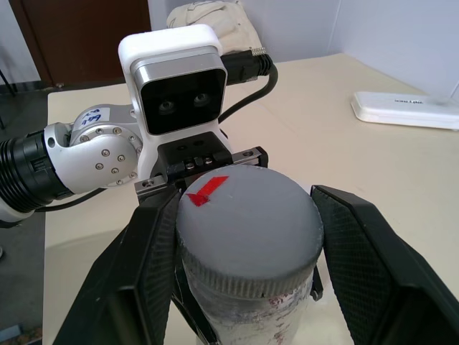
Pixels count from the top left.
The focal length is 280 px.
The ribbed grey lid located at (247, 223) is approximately five centimetres in width.
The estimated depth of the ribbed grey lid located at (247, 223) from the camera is nine centimetres.
